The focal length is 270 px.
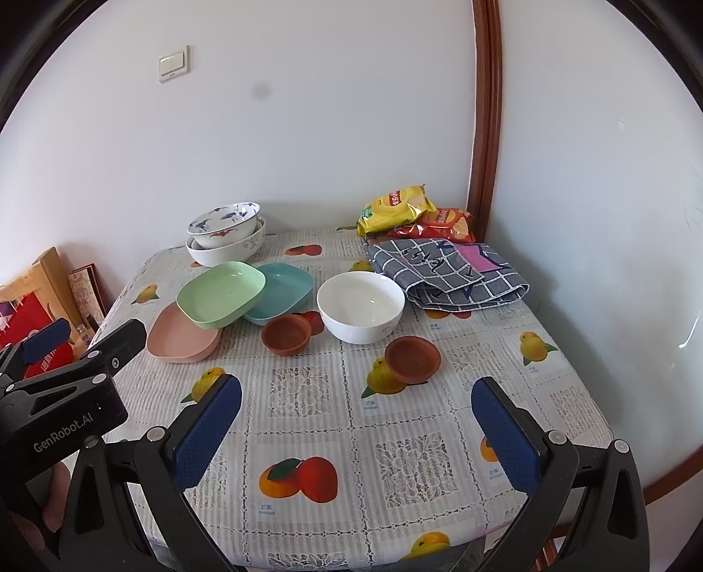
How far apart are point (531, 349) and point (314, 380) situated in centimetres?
33.7

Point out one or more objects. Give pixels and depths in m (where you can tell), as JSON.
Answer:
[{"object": "green plate", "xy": [221, 294], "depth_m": 0.427}, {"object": "folded checked cloth", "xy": [448, 273], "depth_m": 0.480}, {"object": "blue-patterned bowl", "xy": [224, 225]}, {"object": "large white bowl", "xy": [229, 251], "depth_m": 0.500}, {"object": "teal plate", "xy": [286, 291], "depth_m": 0.476}, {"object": "pink plate", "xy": [180, 341], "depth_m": 0.373}]

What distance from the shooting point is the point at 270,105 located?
505 mm

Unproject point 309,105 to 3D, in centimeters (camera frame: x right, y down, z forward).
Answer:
(-11.4, -46.9, 52.5)

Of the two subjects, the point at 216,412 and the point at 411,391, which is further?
the point at 411,391

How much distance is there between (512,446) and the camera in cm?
7.1

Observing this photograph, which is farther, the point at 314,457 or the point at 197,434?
the point at 314,457

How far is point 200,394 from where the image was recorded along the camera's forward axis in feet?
1.017

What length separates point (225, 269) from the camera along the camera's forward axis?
450 mm

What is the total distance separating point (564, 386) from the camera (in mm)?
300

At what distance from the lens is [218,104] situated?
0.470 m

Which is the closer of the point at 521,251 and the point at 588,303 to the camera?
the point at 588,303

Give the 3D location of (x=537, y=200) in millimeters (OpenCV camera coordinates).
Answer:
(423, -233, 502)

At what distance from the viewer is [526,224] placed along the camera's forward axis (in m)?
0.561

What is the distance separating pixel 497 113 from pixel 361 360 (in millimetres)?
701

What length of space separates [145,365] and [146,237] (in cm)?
50.0

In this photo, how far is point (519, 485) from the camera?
0.061 meters

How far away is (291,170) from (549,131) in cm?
63.0
